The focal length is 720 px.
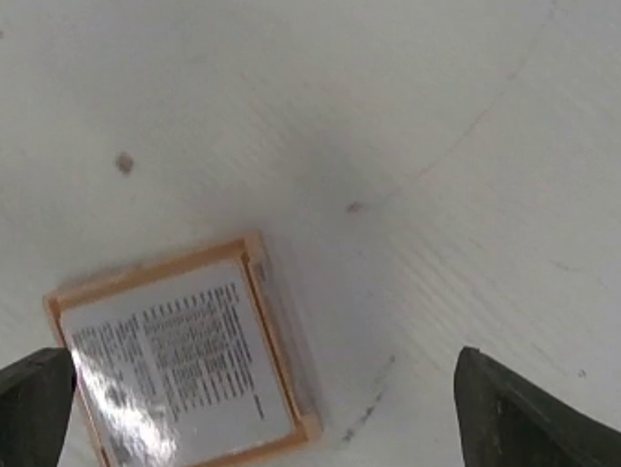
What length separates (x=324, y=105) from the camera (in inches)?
8.90

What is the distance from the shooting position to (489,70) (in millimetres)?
227

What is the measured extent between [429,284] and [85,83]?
12.4cm

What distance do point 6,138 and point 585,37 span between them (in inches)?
7.17

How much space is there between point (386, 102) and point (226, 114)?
0.050 meters

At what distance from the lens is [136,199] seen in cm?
22.6

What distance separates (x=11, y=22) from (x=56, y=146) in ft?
0.129

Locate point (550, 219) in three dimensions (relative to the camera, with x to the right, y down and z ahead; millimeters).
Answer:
(76, -4, 230)

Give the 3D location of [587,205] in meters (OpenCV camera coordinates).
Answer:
(0.087, -0.009, 0.230)

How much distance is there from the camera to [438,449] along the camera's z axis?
232mm

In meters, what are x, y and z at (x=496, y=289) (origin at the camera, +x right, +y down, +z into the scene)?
(0.059, 0.018, 0.230)

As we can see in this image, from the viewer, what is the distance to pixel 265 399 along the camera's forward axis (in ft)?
0.729

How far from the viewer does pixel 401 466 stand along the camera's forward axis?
0.761 feet

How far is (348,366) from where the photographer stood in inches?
9.05

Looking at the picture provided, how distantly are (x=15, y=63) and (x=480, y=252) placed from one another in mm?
156

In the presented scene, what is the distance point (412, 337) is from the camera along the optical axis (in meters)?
0.230

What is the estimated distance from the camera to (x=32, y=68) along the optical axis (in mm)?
223

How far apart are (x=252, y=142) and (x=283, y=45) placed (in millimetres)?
31
